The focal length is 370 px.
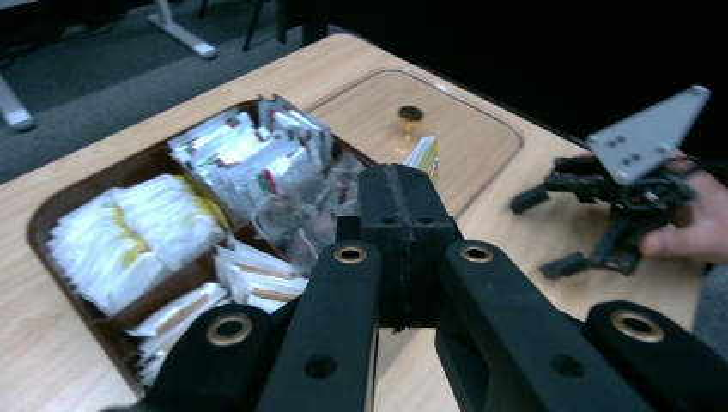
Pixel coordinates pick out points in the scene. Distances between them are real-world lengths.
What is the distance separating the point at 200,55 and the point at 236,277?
1.75 meters

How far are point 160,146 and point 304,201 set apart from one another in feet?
0.51

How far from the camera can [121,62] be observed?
1662 mm

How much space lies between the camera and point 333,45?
2.032 ft

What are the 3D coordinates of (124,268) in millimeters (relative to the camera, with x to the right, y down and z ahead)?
(-190, 49, 293)

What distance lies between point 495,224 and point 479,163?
0.09 meters

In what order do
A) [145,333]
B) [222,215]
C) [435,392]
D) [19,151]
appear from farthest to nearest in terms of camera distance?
[19,151]
[222,215]
[435,392]
[145,333]

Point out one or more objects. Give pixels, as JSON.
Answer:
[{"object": "packet", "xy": [426, 155]}]

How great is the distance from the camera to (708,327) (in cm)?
102.3

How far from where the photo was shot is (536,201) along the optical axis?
398mm

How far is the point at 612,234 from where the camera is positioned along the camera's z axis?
0.33 m

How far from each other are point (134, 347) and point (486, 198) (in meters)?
0.36

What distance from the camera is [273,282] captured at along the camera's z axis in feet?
0.91

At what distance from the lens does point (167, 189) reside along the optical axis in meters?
0.34

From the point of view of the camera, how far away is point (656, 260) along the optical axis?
388mm

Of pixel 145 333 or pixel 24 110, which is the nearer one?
pixel 145 333

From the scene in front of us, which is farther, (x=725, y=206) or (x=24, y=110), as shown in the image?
(x=24, y=110)

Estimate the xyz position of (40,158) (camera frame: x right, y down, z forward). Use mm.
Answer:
(-1105, -162, 1261)
